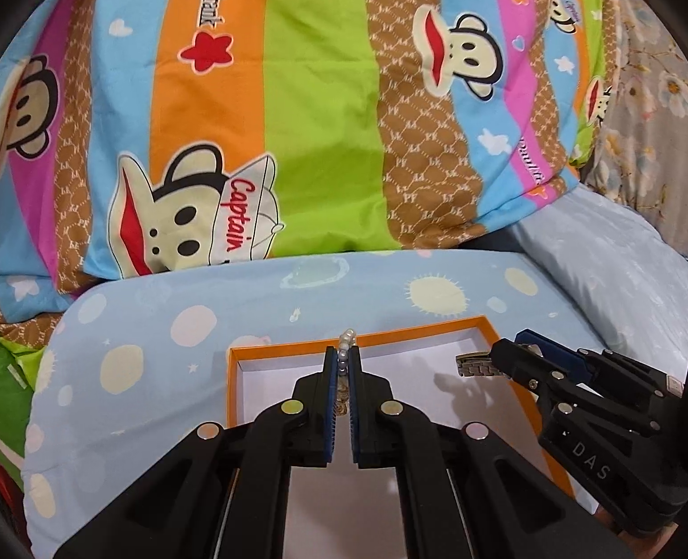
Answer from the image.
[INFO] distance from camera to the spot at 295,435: 0.064 metres.
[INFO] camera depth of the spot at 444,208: 0.330 metres.
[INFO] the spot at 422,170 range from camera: 0.338 metres.
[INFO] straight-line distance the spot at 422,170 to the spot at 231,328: 0.301 metres.
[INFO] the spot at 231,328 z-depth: 0.217 metres.
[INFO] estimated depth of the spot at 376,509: 0.123 metres.
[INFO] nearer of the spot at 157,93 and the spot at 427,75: The spot at 157,93.
